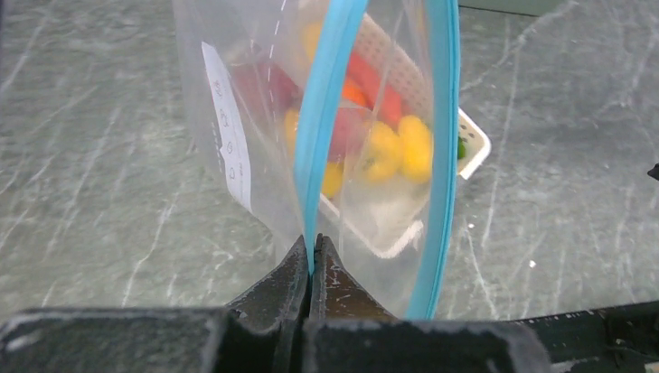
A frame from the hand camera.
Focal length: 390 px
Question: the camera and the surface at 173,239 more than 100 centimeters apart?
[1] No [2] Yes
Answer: [1]

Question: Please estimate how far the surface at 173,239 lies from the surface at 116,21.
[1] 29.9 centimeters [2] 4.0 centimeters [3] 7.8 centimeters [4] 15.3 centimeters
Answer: [1]

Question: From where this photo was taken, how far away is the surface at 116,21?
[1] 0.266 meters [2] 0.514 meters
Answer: [2]

